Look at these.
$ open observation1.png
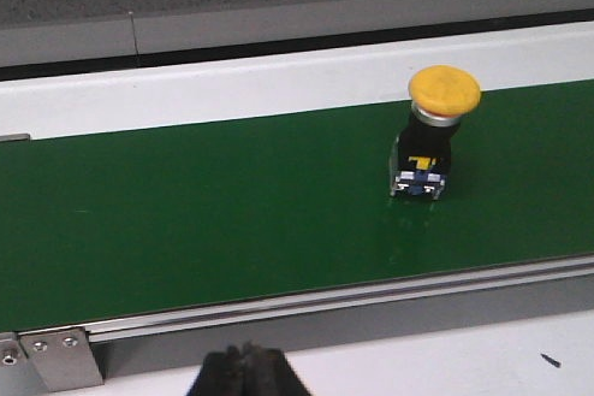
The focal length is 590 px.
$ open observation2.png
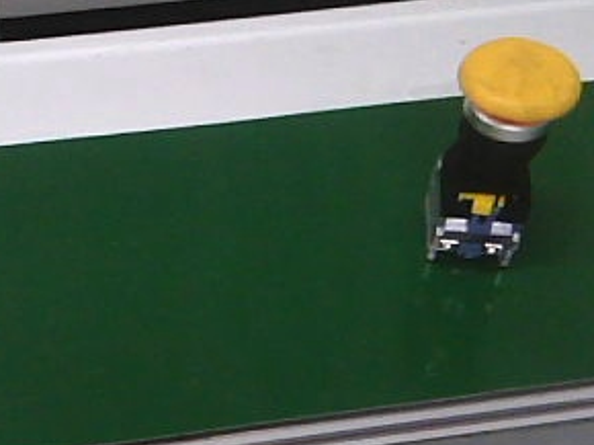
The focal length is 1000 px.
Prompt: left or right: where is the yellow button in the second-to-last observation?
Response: right

